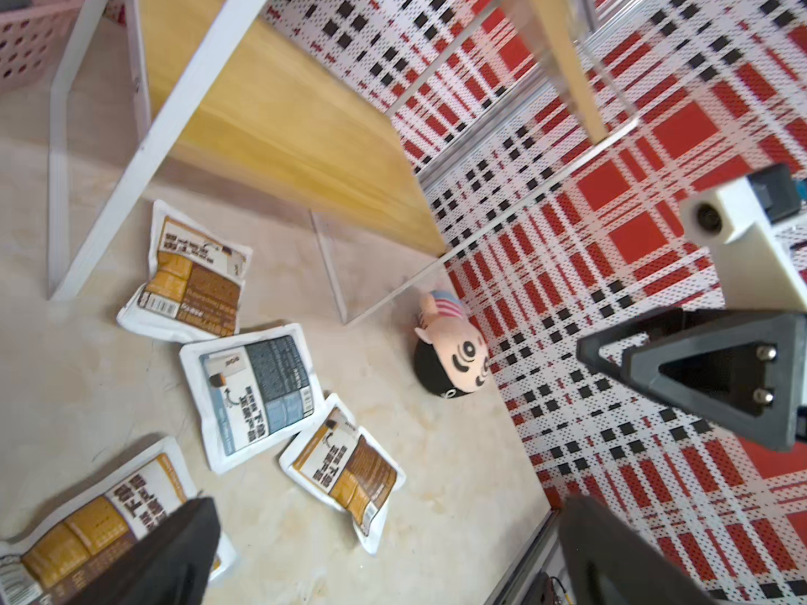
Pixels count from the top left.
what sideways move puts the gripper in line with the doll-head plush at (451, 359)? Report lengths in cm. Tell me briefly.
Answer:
It's 8.6 cm to the right.
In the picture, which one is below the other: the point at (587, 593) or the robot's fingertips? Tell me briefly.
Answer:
In the picture, the point at (587, 593) is below the robot's fingertips.
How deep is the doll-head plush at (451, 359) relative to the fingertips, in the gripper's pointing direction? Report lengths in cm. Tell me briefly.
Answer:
Around 35.6 cm forward.
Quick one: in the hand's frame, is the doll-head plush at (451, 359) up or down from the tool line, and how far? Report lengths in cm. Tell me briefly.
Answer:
You'd move 20.0 cm down.
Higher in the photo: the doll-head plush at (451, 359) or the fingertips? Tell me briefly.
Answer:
The doll-head plush at (451, 359) is higher in the photo.
